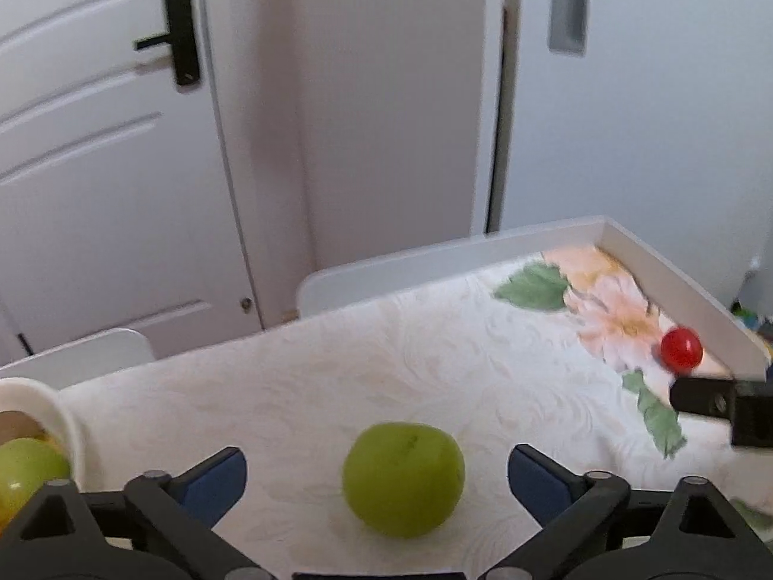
Moving straight from the camera at a steady speed, which of the red fruit seen at (679,350) or the green apple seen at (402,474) would be reached later?
=> the red fruit
Scanning the photo from top to bottom, which of the red fruit seen at (679,350) or the green apple would you reach last?
=> the green apple
A person stands opposite the camera, facing it. Is 'reach left from the green apple' the right advice for getting the red fruit seen at (679,350)?
=> yes
Considering only the red fruit seen at (679,350) and the green apple, is the red fruit seen at (679,350) in the foreground or the background?
=> the background
Which side edge of the image does the green apple fail to be nearer to than the red fruit seen at (679,350), left or right?
=> right
In a NumPy image array indexed as img[row, col] with row 0 at the top, is the row index of the red fruit seen at (679,350) larger than that of the green apple?
=> no
